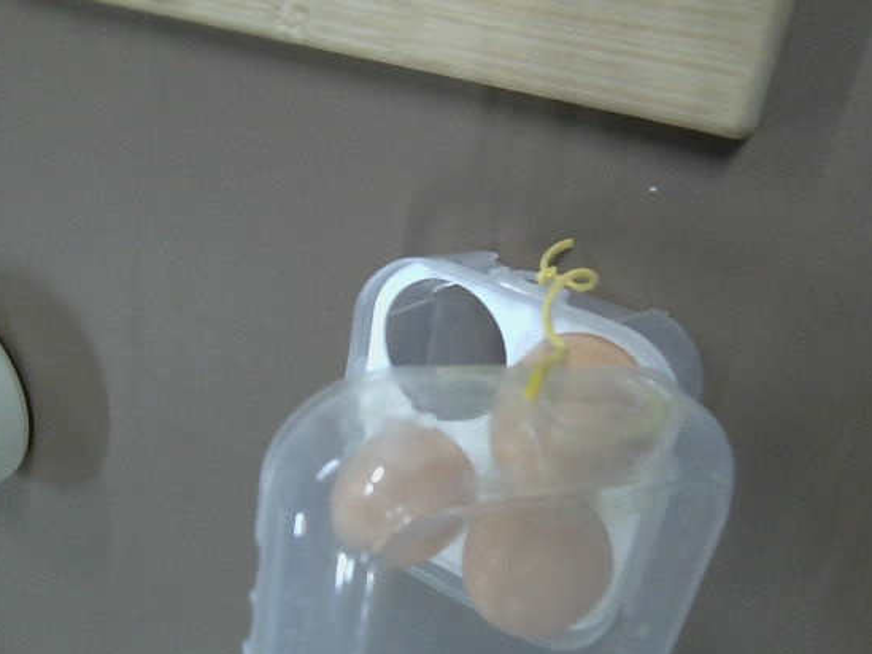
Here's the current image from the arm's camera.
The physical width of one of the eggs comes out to 4.1 cm.
